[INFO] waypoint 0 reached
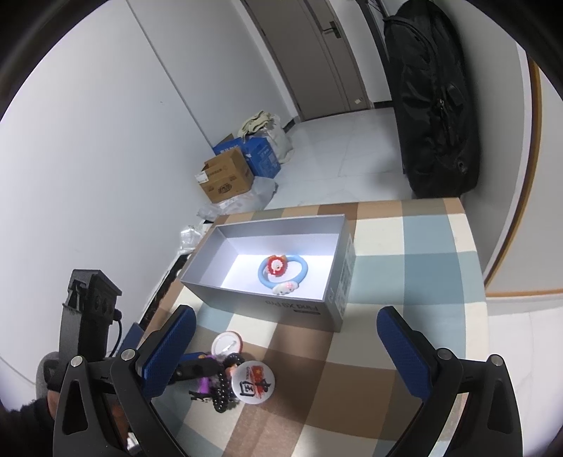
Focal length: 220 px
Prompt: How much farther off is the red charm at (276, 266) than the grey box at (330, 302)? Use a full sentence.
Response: The depth of the red charm at (276, 266) exceeds that of the grey box at (330, 302) by 0.097 m.

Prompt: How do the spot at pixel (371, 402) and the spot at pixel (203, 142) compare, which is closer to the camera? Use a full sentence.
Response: Comparing the spot at pixel (371, 402) with the spot at pixel (203, 142), the nearer to the camera is the spot at pixel (371, 402).

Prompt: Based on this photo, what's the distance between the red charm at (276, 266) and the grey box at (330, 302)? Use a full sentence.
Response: Going straight from the red charm at (276, 266) to the grey box at (330, 302) covers 0.110 m.

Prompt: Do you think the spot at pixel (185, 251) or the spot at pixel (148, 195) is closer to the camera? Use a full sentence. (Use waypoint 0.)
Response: Between the spot at pixel (185, 251) and the spot at pixel (148, 195), the one closer to the camera is the spot at pixel (148, 195).

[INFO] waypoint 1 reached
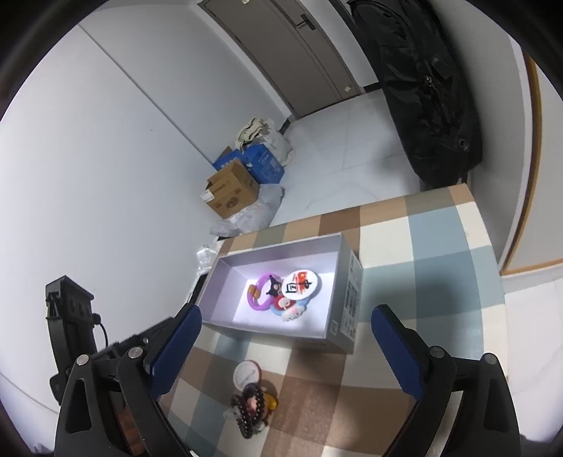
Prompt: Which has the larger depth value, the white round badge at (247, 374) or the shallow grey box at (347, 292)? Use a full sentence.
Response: Given the white round badge at (247, 374) and the shallow grey box at (347, 292), the farther one from the lens is the white round badge.

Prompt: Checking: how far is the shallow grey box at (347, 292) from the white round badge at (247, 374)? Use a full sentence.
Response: The vector from the shallow grey box at (347, 292) to the white round badge at (247, 374) has a length of 0.154 m.

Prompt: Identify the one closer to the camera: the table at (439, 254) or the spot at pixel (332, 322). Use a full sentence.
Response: Comparing the table at (439, 254) and the spot at pixel (332, 322), the smaller distance from the camera belongs to the spot at pixel (332, 322).

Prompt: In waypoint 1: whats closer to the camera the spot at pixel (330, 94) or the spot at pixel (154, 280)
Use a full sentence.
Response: Depth-wise, of the spot at pixel (330, 94) and the spot at pixel (154, 280), the nearer is the spot at pixel (154, 280).

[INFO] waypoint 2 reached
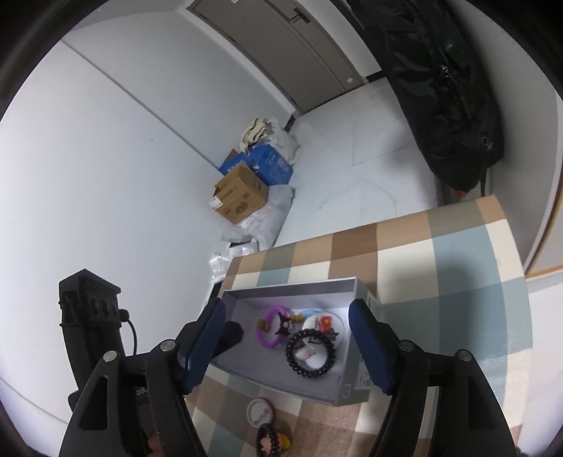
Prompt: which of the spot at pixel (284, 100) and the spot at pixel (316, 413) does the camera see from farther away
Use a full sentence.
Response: Of the spot at pixel (284, 100) and the spot at pixel (316, 413), the camera is farther from the spot at pixel (284, 100).

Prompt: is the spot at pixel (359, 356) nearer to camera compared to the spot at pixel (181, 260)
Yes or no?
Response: yes

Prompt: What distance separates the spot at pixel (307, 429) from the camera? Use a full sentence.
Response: The spot at pixel (307, 429) sits 0.155 m from the camera.

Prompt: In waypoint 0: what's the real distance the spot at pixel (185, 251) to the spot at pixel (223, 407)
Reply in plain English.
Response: Straight-line distance, the spot at pixel (185, 251) to the spot at pixel (223, 407): 1.097 m.

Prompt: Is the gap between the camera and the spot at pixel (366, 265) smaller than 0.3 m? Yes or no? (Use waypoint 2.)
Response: yes

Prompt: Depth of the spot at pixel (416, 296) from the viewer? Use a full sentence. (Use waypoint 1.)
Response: The camera is separated from the spot at pixel (416, 296) by 0.174 m.

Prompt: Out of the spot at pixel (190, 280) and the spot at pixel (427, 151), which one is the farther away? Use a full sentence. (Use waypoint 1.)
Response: Comparing how far the spot at pixel (190, 280) and the spot at pixel (427, 151) are from the camera, the farther is the spot at pixel (190, 280).

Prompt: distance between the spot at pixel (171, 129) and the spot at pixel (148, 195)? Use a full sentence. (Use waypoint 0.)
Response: The direct distance between the spot at pixel (171, 129) and the spot at pixel (148, 195) works out to 0.422 m.

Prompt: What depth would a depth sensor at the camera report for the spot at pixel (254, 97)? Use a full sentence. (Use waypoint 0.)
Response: Along the camera's viewing axis, the spot at pixel (254, 97) is 1.660 m out.

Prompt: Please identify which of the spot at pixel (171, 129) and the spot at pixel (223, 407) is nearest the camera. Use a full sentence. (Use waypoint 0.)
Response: Between the spot at pixel (171, 129) and the spot at pixel (223, 407), the one that comes first in depth is the spot at pixel (223, 407).

